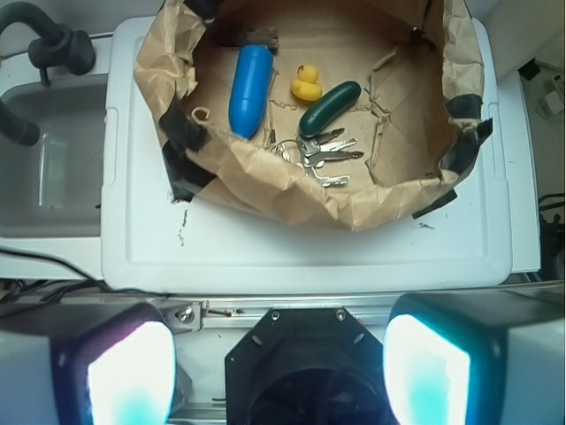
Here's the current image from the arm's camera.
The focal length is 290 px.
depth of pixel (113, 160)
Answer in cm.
29.4 cm.
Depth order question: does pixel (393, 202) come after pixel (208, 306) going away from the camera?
No.
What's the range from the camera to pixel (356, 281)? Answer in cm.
27.9 cm.
